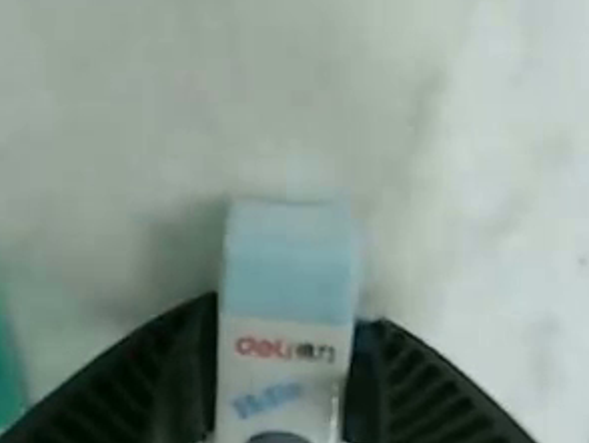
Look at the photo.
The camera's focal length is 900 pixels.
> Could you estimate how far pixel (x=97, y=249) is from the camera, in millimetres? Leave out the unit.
142
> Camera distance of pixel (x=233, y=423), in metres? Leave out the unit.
0.128
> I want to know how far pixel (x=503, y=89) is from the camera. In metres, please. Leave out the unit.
0.133
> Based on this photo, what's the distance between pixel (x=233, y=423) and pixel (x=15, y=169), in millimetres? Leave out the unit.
50
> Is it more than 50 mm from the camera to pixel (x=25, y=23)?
yep
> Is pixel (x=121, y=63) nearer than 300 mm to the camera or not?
yep
